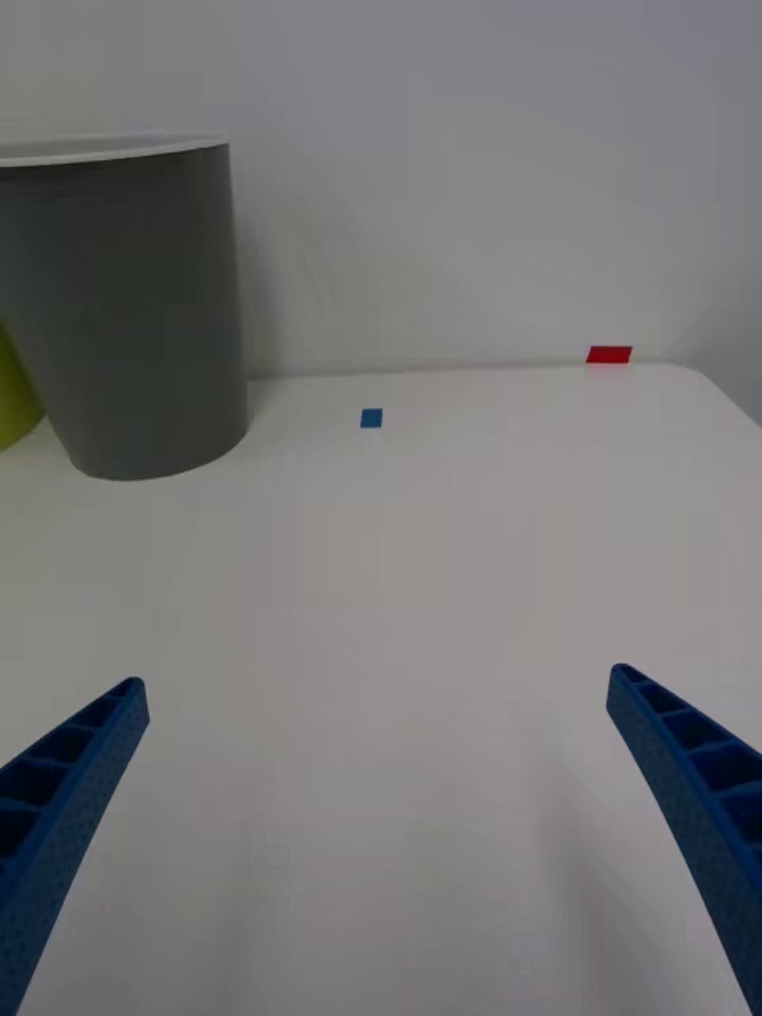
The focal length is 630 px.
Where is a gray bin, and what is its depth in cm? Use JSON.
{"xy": [137, 318], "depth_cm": 41.9}
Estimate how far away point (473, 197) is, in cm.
55.3
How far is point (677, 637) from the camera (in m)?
0.334
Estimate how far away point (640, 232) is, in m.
0.571
